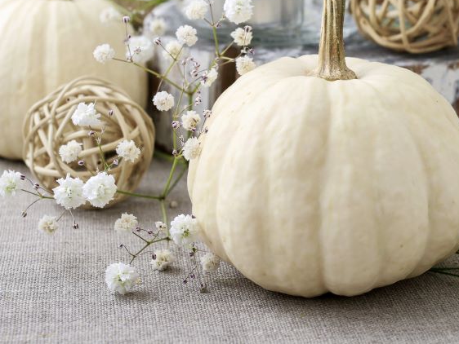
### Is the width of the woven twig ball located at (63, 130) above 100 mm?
no

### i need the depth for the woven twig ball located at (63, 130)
572 mm

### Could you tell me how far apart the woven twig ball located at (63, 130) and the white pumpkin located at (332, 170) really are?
150 mm

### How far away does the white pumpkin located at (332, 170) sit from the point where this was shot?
488 mm

